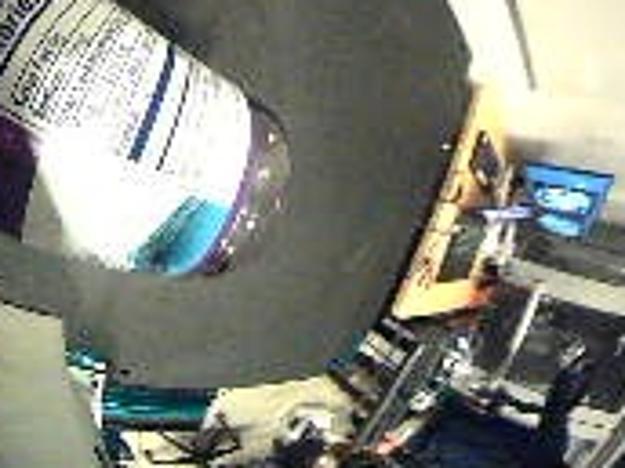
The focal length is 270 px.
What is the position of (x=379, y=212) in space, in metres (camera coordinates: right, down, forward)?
(0.124, -0.036, 0.513)

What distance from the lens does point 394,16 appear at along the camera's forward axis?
1.218 feet

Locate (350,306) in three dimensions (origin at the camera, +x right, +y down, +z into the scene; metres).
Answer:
(0.070, 0.141, 0.553)

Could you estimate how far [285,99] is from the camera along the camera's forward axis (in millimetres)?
323

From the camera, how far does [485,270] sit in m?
1.219

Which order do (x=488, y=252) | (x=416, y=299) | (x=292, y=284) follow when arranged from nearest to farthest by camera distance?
1. (x=292, y=284)
2. (x=416, y=299)
3. (x=488, y=252)

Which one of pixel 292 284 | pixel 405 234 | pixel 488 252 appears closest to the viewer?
pixel 292 284

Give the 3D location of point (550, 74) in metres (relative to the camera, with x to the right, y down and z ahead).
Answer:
(0.699, -0.392, 0.530)

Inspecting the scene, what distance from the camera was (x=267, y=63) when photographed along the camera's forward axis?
290mm

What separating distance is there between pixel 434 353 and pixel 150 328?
0.898 meters

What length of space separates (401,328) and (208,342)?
0.791 meters

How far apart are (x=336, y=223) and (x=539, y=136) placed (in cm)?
102.3

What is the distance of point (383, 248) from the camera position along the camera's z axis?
0.559m

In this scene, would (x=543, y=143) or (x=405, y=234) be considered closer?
(x=405, y=234)

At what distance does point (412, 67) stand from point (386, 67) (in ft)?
0.264

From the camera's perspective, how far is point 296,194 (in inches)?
15.28

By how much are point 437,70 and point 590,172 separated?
0.793 metres

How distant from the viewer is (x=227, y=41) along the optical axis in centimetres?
25.2

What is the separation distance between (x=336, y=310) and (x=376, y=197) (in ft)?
0.716

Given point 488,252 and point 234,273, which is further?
point 488,252

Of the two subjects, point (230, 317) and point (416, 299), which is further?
point (416, 299)

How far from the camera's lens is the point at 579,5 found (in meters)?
0.276

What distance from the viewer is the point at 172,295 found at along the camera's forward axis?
335 millimetres
